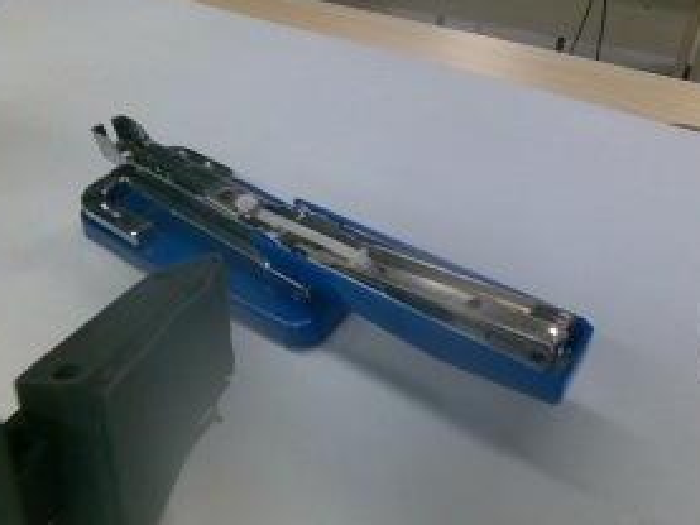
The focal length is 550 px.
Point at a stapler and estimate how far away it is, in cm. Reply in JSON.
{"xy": [329, 268], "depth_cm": 17.3}
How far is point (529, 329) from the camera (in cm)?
14.6
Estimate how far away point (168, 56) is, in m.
0.368
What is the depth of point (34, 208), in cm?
25.2
